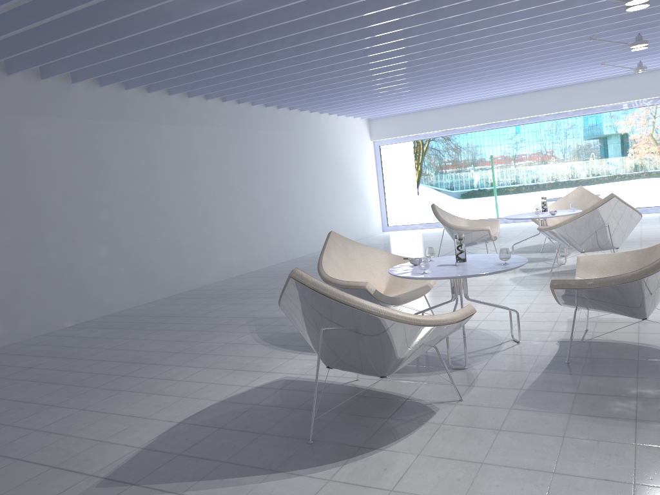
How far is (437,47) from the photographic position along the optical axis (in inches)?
243

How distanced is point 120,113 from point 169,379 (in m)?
3.94

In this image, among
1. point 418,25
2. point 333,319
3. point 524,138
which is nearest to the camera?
point 333,319

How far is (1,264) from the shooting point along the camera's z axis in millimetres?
5197

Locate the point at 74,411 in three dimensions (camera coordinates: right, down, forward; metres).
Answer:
(-1.43, 0.92, 3.20)

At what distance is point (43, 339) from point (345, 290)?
3189 mm

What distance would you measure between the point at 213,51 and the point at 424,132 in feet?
23.2

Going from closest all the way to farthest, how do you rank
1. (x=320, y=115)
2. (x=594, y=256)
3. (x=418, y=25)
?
(x=594, y=256)
(x=418, y=25)
(x=320, y=115)

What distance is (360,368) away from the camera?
258 cm

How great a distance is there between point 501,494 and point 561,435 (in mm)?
511

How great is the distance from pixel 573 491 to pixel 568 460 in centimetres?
21

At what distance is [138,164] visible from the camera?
21.9 feet

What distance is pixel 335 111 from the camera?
10725mm

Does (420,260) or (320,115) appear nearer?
(420,260)

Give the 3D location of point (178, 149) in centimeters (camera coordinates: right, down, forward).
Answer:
(-192, -124, 725)

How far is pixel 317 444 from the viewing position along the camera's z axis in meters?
2.44

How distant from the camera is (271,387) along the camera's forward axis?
324 centimetres

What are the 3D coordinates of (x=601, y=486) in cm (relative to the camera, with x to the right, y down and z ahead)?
(89, 79, 188)

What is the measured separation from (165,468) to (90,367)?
6.60ft

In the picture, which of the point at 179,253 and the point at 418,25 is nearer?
the point at 418,25

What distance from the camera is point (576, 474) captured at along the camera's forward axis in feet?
6.49

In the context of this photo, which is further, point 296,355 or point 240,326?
point 240,326

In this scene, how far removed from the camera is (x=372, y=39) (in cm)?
577
